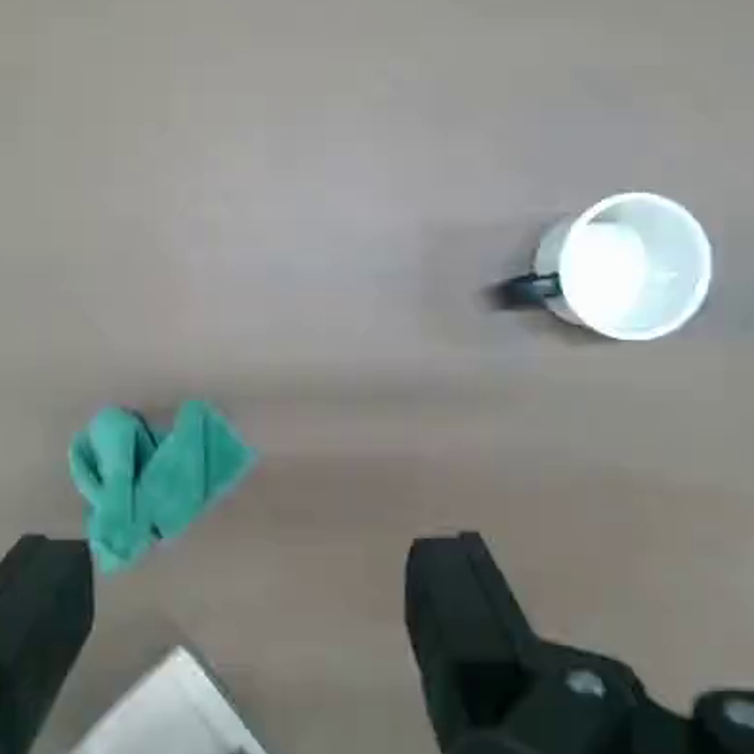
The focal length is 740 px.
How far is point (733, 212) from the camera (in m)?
0.55
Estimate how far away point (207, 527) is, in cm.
58.1
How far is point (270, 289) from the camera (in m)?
0.57
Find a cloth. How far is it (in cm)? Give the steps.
Pixel: (153, 474)
Edge pixels: (86, 518), (213, 408)
Size in the image = √((213 - 86)² + (518 - 408)²) = 168 px
Physical size ≈ 12.7 cm
Distance from the camera = focal length · physical size / size in the image = 740 · 12.7 / 168 = 55.9 cm
